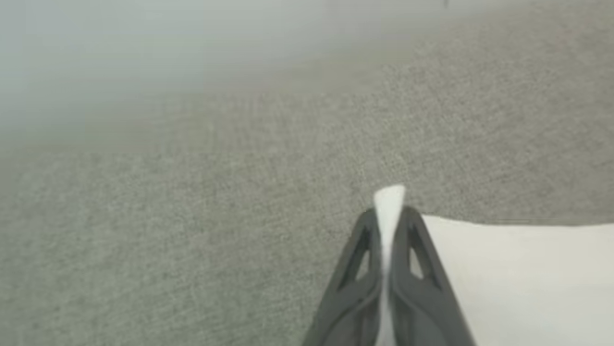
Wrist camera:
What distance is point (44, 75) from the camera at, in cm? 32.5
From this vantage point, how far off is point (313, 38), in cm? 34.8
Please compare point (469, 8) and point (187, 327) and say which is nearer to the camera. point (187, 327)
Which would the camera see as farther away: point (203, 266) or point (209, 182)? point (209, 182)
